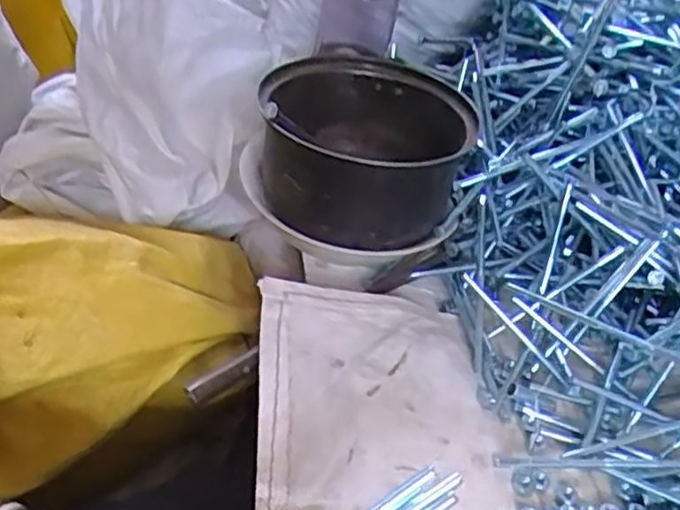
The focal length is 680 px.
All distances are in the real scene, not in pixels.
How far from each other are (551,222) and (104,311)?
344 mm

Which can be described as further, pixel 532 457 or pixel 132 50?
pixel 132 50

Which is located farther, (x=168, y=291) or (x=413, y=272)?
(x=413, y=272)

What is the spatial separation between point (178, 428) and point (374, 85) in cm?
33.8

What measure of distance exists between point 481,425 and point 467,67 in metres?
0.29

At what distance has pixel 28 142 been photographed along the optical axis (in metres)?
0.56

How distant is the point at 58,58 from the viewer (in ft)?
2.70

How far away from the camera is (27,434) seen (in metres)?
0.48

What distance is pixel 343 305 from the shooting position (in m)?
0.50

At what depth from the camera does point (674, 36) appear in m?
0.45

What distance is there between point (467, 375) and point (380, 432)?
93 millimetres

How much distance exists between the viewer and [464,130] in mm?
503

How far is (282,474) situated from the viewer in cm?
41.8

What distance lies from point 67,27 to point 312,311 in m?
0.54

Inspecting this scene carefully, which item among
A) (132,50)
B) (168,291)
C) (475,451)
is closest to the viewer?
(475,451)

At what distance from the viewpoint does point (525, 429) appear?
0.49 m

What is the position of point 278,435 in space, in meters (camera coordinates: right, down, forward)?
(-0.039, 0.115, 0.431)

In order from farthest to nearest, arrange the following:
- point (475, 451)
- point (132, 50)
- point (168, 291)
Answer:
point (132, 50), point (168, 291), point (475, 451)

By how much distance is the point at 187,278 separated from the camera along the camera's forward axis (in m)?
0.53

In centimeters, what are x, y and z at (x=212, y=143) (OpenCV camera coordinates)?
(-11.3, -9.8, 59.7)

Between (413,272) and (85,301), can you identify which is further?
(413,272)

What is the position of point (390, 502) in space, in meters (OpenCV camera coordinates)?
(0.024, 0.116, 0.317)

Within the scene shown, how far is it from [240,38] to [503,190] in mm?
255
